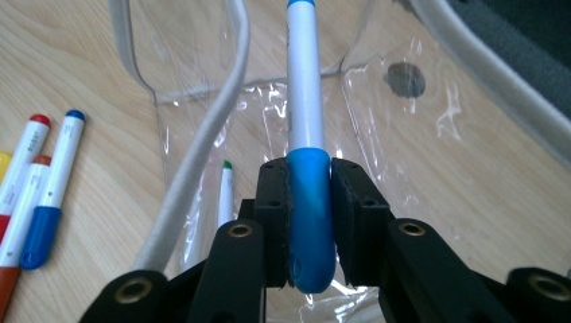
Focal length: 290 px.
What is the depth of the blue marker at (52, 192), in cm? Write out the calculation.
True size: about 13.2 cm
Opposite edges: (31, 267), (76, 111)
Size in pixels = sqrt((76 - 31)^2 + (267 - 111)^2) = 162 px
Distance from the camera = focal length * true size / size in pixels = 290 * 13.2 / 162 = 23.6 cm
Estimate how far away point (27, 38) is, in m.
0.292
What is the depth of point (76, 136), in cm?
25.6
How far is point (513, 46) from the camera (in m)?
1.265
